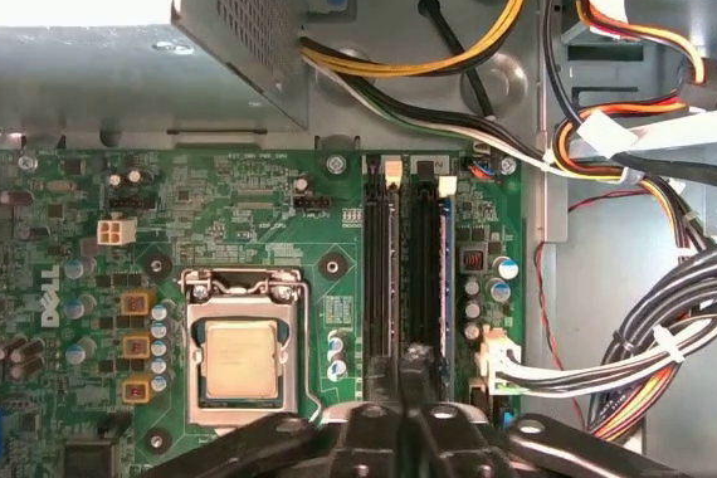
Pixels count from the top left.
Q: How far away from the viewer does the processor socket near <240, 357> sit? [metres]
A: 0.205 metres
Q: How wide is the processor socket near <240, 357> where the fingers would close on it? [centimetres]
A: 3.1 centimetres
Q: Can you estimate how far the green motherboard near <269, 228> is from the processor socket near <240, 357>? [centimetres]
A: 5.4 centimetres
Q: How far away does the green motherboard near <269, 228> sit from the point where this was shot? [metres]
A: 0.211 metres
